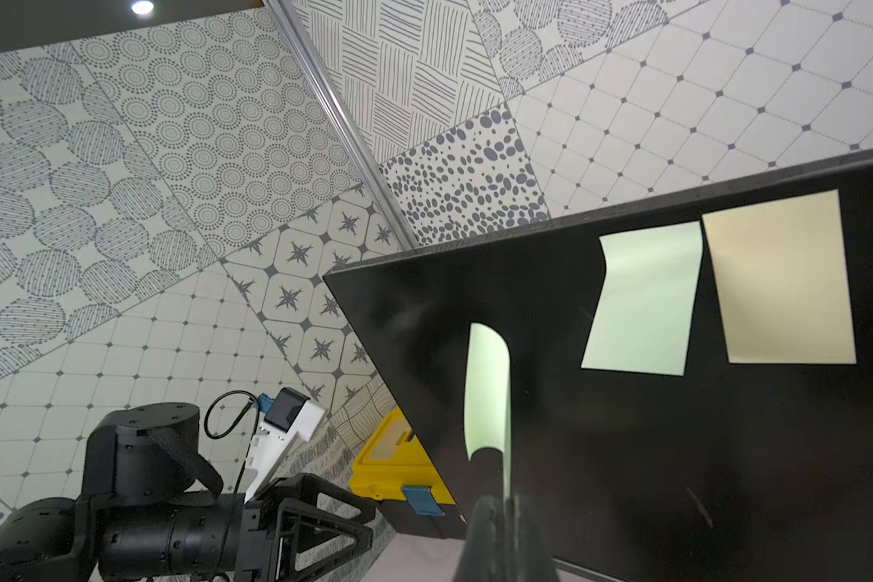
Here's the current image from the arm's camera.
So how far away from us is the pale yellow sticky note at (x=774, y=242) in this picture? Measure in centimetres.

approximately 19 centimetres

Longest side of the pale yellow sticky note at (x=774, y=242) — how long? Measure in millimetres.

approximately 76 millimetres

